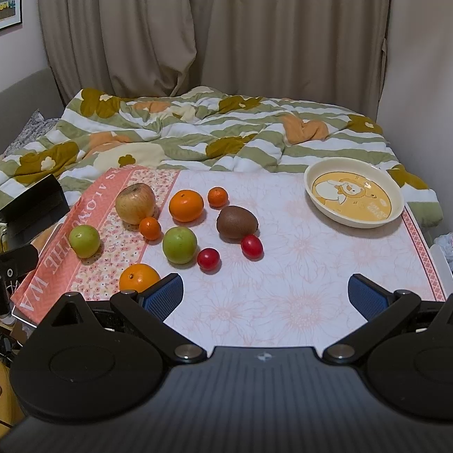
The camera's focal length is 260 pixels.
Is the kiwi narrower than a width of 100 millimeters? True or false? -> true
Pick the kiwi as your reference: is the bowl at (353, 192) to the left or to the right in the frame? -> right
